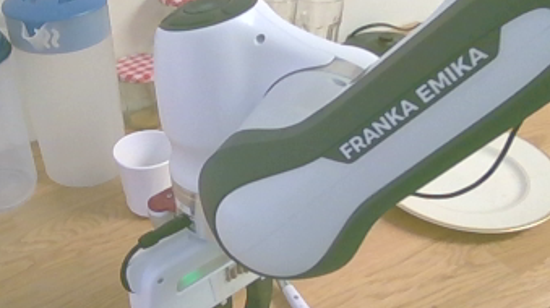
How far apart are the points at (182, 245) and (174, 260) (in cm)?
1.5
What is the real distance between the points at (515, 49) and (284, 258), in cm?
15.8
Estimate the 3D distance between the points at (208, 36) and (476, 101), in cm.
18.0
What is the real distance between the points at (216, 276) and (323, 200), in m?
0.220
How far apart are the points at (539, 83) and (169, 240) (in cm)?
30.2
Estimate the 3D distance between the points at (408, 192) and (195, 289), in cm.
24.7
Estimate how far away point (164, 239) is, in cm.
48.9
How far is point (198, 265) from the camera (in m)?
0.508
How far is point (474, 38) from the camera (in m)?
0.273
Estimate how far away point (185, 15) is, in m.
0.419
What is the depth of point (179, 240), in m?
0.502
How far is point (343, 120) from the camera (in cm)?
31.0
